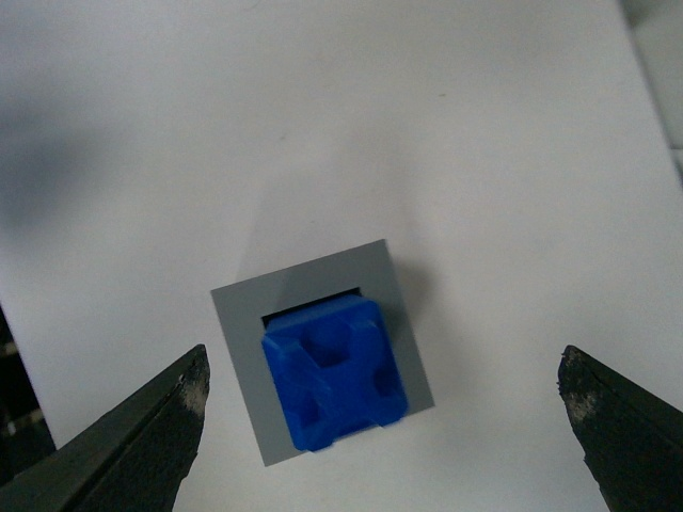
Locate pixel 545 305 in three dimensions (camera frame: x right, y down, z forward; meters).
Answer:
(0.151, 0.033, 0.313)

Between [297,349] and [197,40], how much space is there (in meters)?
0.251

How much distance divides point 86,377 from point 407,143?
266 millimetres

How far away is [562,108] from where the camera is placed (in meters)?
0.328

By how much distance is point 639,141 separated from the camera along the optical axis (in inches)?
13.25

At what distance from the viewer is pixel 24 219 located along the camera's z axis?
0.888 ft

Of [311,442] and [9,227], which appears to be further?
[9,227]

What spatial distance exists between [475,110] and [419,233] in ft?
0.340

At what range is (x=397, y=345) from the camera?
8.39 inches

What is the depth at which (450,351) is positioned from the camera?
0.301 metres

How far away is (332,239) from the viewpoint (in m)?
0.294

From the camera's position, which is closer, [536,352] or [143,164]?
[143,164]

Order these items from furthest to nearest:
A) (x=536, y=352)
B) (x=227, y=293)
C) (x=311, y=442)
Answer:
(x=536, y=352)
(x=227, y=293)
(x=311, y=442)

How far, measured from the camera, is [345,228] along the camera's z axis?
296mm

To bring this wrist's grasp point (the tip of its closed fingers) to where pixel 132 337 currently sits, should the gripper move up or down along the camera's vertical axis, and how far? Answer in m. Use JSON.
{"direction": "down", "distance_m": 0.027}

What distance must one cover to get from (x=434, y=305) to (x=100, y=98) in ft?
0.881

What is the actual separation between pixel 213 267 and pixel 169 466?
0.696ft

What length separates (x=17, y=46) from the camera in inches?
10.98

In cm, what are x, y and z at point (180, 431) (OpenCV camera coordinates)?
(-3.2, 3.4, 8.4)

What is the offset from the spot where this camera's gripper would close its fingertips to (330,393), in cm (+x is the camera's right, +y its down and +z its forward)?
(-1.2, 2.1, 4.0)

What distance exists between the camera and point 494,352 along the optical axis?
1.002ft

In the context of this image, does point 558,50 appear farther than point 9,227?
Yes

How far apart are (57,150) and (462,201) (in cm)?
27.9

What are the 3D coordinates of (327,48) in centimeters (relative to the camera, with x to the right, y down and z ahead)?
(-1.1, -15.3, 30.4)

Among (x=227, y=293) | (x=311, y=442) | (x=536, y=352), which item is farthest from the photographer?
(x=536, y=352)

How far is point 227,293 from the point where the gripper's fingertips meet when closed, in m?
0.117

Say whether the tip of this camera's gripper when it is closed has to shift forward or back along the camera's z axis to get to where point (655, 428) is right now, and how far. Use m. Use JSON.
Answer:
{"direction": "back", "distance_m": 0.028}
